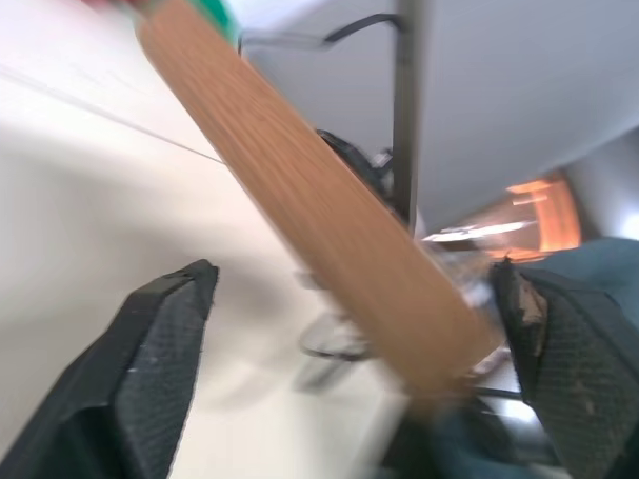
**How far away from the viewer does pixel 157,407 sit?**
68 mm

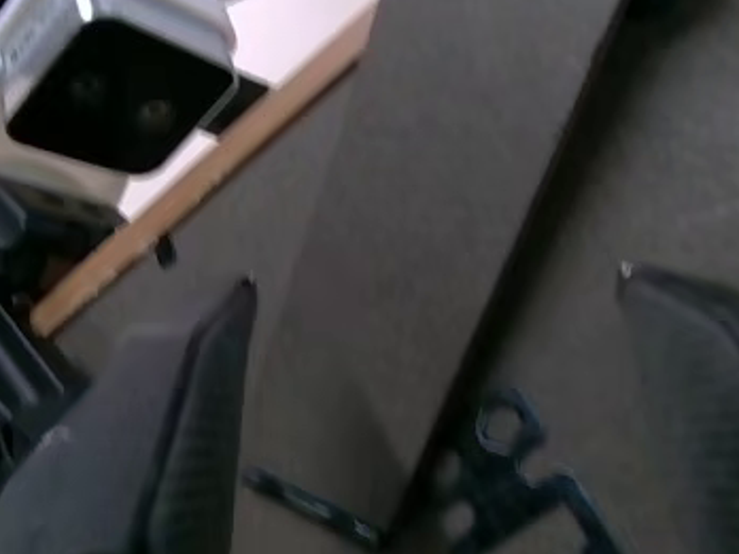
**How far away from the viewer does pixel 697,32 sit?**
123 mm

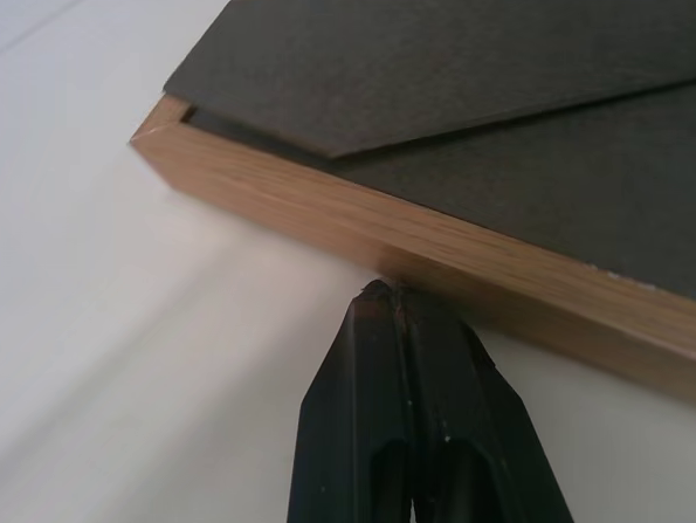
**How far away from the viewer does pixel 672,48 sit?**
85 mm

